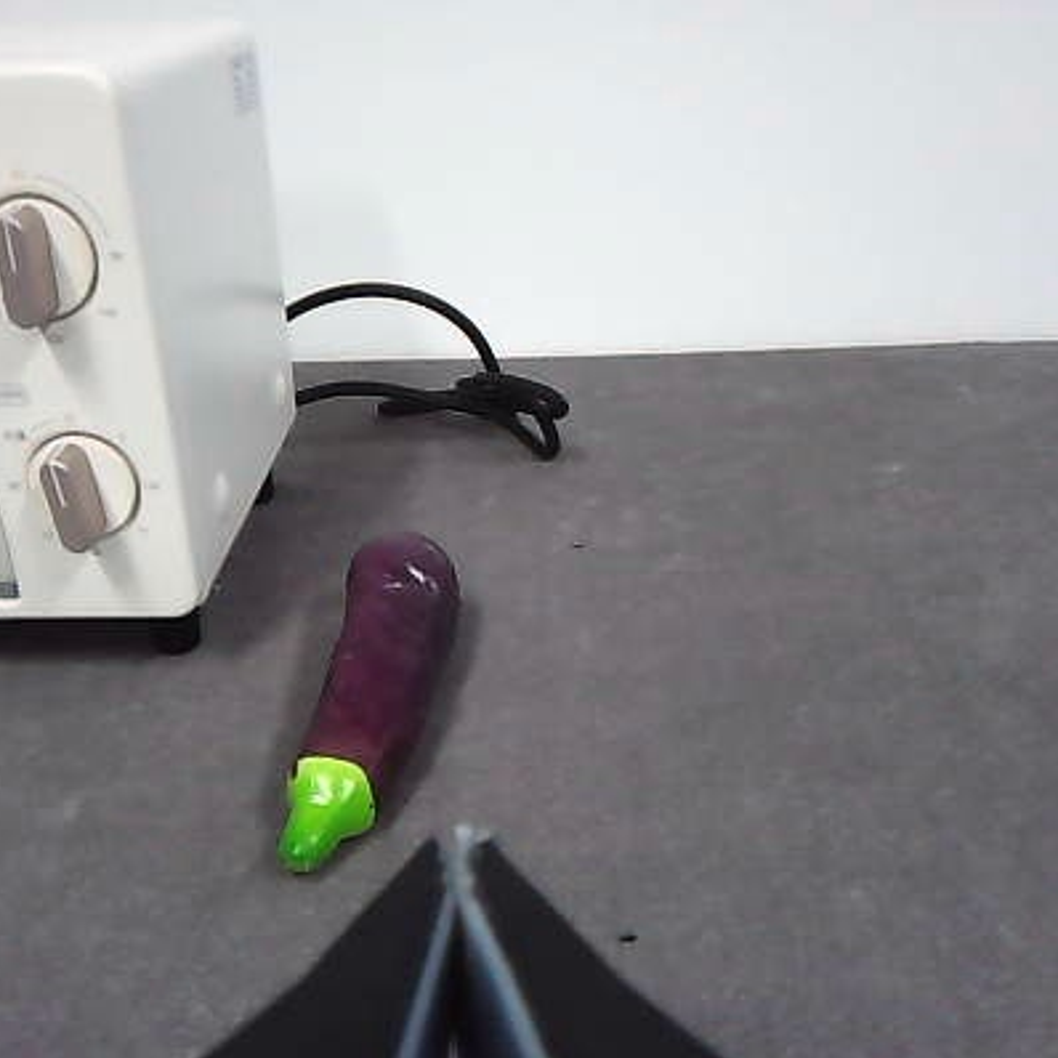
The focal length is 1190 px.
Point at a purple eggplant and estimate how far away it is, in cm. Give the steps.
Pixel: (373, 689)
Edges: (320, 693), (423, 723)
Span in the image = sqrt((423 - 320)^2 + (723 - 693)^2) = 107 px
Real span ≈ 3.4 cm
Depth = focal length * real span / span in the image = 1190 * 3.4 / 107 = 37.8 cm
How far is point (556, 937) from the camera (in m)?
0.103
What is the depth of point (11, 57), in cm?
35.1
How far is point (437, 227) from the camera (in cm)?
74.1
